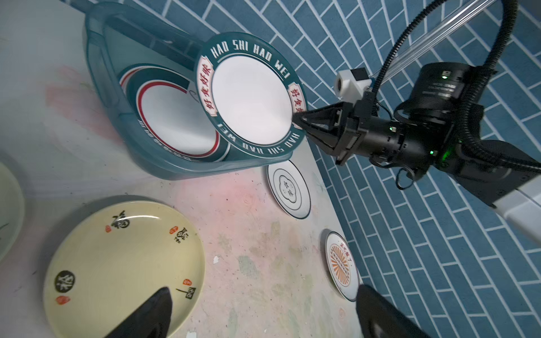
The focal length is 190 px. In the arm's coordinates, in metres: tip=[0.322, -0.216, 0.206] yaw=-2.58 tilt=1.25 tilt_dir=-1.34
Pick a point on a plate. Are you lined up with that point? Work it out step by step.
Plate: pixel (132, 251)
Where the gripper would land if lowered vertically: (139, 313)
Error right in the image ≈ -0.028 m
Error up in the image ≈ 0.057 m
Image right, in the arm's axes = (cos(yaw), sin(yaw)) = (cos(-2.58), sin(-2.58)) = (-0.846, -0.533)
Image up, in the arm's axes = (-sin(yaw), cos(yaw)) = (0.533, -0.846)
Move = error right × image right + error up × image up = -0.028 × (-0.846, -0.533) + 0.057 × (0.533, -0.846) = (0.054, -0.033) m
Goal = tip + move = (0.322, -0.216) + (0.054, -0.033) = (0.376, -0.249) m
Length of the move = √(0.054² + (-0.033)²) = 0.063 m
Lined up (within 0.02 m)? 0.063 ≥ 0.02, so no
